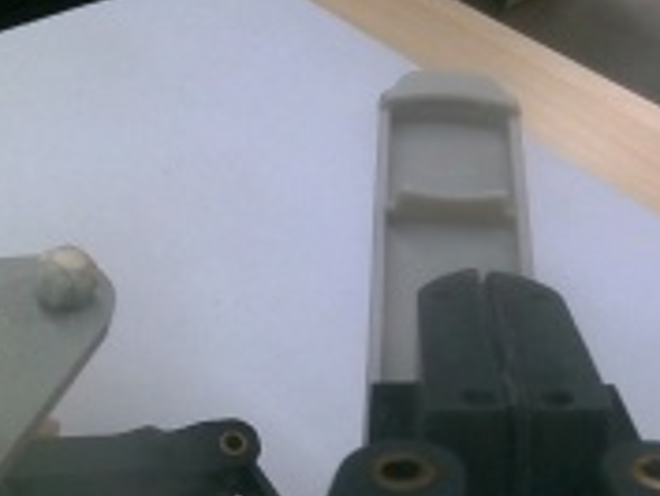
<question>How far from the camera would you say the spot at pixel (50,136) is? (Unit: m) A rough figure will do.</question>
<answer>That's 0.36 m.</answer>
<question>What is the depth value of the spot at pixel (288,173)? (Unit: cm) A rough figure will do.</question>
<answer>33 cm from the camera.</answer>
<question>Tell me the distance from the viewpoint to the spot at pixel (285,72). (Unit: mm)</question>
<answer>It's about 391 mm away.</answer>
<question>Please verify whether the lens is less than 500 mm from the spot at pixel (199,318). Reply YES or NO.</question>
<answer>YES</answer>
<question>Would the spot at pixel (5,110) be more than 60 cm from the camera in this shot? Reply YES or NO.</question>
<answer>NO</answer>
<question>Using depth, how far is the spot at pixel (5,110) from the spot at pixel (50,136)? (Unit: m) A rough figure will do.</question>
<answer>That's roughly 0.03 m.</answer>
